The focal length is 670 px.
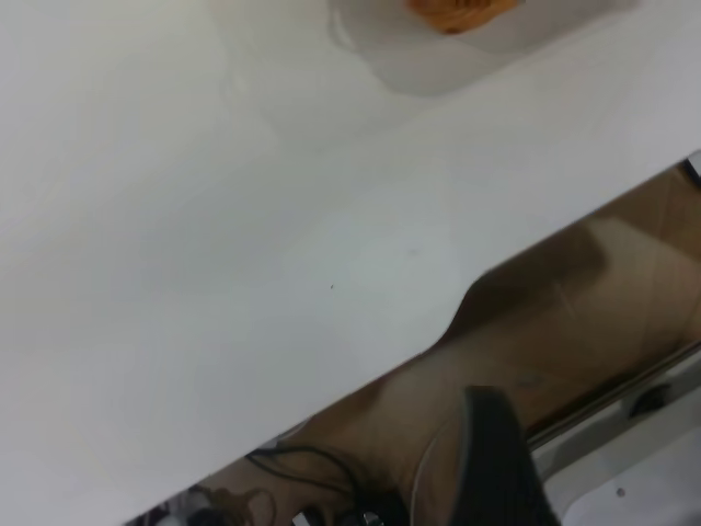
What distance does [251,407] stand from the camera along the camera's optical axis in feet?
1.239

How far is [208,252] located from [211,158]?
0.190ft

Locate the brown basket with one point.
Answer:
(458, 14)

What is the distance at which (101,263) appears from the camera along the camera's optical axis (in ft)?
1.296

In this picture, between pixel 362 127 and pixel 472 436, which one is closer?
pixel 472 436

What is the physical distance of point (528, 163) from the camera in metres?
0.411

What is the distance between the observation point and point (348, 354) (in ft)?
1.261

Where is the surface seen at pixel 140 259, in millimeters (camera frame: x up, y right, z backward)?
(7, -127, -396)

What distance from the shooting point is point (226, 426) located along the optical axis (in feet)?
1.230

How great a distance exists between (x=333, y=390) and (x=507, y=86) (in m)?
0.215

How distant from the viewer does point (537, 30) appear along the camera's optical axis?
423 millimetres

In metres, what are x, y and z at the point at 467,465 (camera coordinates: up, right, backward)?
(-0.027, 0.015, -0.095)

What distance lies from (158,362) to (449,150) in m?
0.213

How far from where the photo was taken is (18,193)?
40.0 cm

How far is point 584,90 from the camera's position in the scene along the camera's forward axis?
420 mm

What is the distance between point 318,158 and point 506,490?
0.337m

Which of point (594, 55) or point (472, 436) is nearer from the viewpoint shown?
point (472, 436)
